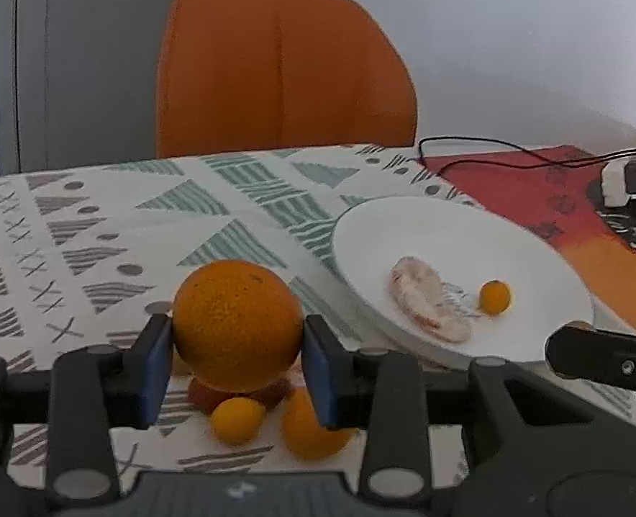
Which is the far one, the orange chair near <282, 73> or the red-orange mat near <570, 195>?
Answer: the orange chair
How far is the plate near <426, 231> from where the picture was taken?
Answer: 447 millimeters
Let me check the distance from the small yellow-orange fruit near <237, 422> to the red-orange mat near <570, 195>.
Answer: 594 millimeters
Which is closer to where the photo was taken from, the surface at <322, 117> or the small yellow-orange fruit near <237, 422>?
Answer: the small yellow-orange fruit near <237, 422>
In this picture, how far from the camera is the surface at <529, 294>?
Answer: 407 millimeters
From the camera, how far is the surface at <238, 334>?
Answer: 138 millimeters
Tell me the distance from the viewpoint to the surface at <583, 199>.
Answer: 674 millimeters
